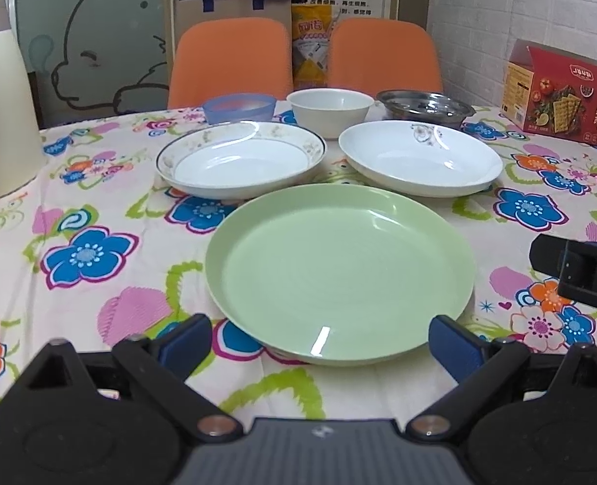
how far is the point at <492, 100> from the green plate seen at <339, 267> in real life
100.4 centimetres
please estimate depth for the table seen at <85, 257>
26.6 centimetres
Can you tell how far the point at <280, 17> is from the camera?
112.3 centimetres
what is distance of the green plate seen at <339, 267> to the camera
25.7 centimetres
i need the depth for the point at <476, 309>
21.8 centimetres
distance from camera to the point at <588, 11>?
48.1 centimetres
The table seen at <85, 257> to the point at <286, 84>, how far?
81.6 centimetres
